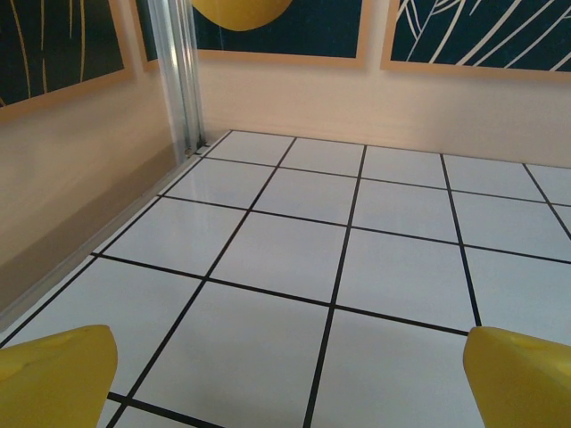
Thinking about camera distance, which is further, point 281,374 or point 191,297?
point 191,297

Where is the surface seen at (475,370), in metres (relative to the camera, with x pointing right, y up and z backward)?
(0.049, -0.040, -0.090)

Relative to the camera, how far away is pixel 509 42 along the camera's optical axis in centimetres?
38.6

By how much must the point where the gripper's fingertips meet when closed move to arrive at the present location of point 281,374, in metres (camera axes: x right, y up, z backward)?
(-0.003, -0.061, -0.118)

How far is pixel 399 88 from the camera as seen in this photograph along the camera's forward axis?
442mm

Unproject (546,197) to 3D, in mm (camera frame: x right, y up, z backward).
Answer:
(287, 20, -382)

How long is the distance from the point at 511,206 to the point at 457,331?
19.7cm

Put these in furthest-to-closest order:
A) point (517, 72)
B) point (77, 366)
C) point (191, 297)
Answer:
1. point (517, 72)
2. point (191, 297)
3. point (77, 366)

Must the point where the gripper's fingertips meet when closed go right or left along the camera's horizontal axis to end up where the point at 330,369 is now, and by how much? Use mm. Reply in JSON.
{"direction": "right", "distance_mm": 27}

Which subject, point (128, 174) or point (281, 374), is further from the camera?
point (128, 174)

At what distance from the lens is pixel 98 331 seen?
8.7 centimetres

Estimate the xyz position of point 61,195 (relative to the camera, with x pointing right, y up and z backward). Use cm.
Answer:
(-21.5, 2.0, -33.8)

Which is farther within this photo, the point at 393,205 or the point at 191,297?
the point at 393,205

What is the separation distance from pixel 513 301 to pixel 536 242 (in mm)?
92

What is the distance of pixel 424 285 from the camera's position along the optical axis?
0.898ft

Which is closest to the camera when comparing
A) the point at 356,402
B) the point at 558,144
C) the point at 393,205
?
the point at 356,402

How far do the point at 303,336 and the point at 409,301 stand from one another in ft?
0.280

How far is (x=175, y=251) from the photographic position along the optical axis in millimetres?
308

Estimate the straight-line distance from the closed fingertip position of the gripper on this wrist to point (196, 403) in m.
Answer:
0.135

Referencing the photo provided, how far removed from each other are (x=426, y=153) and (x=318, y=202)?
0.655ft

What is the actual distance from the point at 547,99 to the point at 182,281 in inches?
17.62

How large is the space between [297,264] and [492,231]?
192 mm

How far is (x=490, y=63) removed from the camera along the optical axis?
0.402 metres

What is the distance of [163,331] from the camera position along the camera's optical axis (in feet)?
0.781

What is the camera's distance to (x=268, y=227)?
336mm

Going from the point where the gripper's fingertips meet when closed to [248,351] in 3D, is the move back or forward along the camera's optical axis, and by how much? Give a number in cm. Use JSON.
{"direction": "forward", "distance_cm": 13.1}

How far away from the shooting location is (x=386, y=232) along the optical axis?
0.331m
